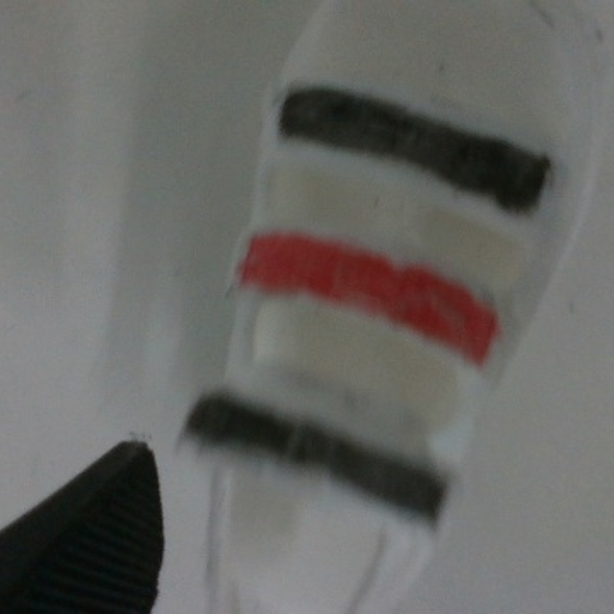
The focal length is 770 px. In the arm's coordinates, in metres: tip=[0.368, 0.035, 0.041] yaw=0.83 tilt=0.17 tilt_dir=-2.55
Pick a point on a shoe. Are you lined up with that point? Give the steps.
Shoe: pixel (391, 290)
Where the gripper would land: (384, 519)
Offset right in the picture ≈ 0.000 m
Offset up in the picture ≈ 0.037 m
Picture right, in the arm's axes = (cos(yaw), sin(yaw)) = (cos(0.83), sin(0.83)) = (0.675, 0.738)
Picture up, in the arm's axes = (-sin(yaw), cos(yaw)) = (-0.738, 0.675)
Move = offset right × picture right + offset up × picture up = 0.000 × (0.675, 0.738) + 0.037 × (-0.738, 0.675) = (-0.027, 0.025) m
New position = tip + move = (0.368, 0.035) + (-0.027, 0.025) = (0.341, 0.060) m
Length of the move = √((-0.027)² + 0.025²) = 0.037 m
Lined up (within 0.02 m)? 0.037 ≥ 0.02, so no
